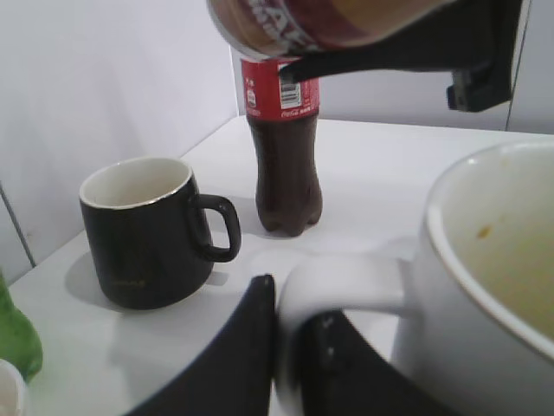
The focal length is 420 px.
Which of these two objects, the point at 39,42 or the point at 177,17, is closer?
the point at 39,42

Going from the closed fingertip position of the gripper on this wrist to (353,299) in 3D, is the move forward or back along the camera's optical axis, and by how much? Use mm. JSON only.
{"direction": "back", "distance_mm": 32}

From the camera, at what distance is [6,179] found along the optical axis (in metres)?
0.342

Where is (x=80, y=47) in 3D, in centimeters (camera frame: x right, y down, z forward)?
(-18.1, -13.4, 39.5)

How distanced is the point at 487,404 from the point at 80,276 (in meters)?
0.348

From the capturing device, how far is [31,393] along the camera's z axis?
10.34 inches

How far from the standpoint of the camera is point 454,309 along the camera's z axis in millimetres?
75

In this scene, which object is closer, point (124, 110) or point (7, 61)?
point (7, 61)

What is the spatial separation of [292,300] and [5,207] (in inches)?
13.22

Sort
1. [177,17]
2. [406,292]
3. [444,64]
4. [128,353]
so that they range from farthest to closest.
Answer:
[177,17], [128,353], [444,64], [406,292]

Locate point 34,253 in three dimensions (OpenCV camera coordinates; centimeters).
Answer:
(-21.1, 5.3, 37.2)

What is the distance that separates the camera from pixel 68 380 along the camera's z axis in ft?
0.882

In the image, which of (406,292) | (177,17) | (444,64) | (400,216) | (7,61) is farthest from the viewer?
(177,17)

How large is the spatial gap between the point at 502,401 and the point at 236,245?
254 millimetres

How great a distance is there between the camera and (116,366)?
0.903 feet

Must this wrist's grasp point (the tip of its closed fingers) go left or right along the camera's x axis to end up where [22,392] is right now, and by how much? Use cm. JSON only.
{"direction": "left", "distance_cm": 10.0}

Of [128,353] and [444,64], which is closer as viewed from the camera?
[444,64]

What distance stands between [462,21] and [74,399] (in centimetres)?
28.1

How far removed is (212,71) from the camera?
0.612 meters

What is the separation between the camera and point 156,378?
26.5 cm

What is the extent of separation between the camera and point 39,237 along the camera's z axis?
375 millimetres

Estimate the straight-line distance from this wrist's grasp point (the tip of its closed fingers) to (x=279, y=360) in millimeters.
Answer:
24

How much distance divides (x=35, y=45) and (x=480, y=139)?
1.622 feet

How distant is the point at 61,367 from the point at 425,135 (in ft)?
1.567

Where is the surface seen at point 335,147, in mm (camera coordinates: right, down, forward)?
(75, -58, 551)

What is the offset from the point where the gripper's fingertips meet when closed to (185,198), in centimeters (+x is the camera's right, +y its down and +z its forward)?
(-6.9, -3.1, 18.6)

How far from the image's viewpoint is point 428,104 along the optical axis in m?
0.606
